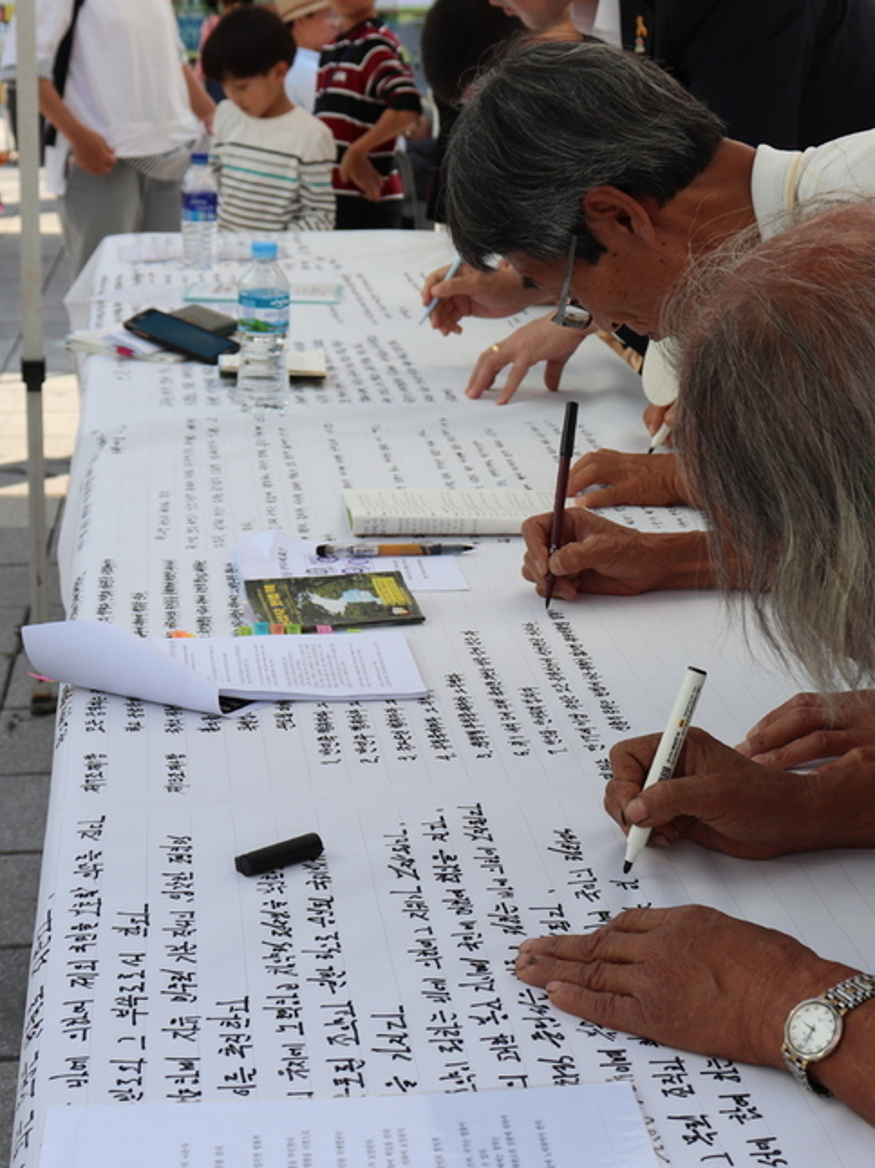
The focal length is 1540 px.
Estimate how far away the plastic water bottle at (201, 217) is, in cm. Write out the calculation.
Endpoints: (200, 152), (198, 268)
True size: about 33.2 cm
Size in pixels = sqrt((200 - 198)^2 + (268 - 152)^2) = 116 px
Distance = focal length * true size / size in pixels = 1540 * 33.2 / 116 = 440.8 cm
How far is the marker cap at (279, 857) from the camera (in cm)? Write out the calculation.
Endpoints: (236, 868), (322, 843)
True size: about 6.9 cm
Size in pixels = sqrt((322 - 236)^2 + (868 - 843)^2) = 90 px
Distance = focal length * true size / size in pixels = 1540 * 6.9 / 90 = 118.1 cm
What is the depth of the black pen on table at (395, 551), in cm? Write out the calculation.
Endpoints: (316, 551), (473, 549)
True size: about 18.9 cm
Size in pixels = sqrt((473 - 316)^2 + (551 - 549)^2) = 157 px
Distance = focal length * true size / size in pixels = 1540 * 18.9 / 157 = 185.4 cm
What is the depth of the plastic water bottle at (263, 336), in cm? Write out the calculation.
Endpoints: (263, 240), (263, 411)
True size: about 28.5 cm
Size in pixels = 411 - 240 = 171 px
Distance = focal length * true size / size in pixels = 1540 * 28.5 / 171 = 256.7 cm
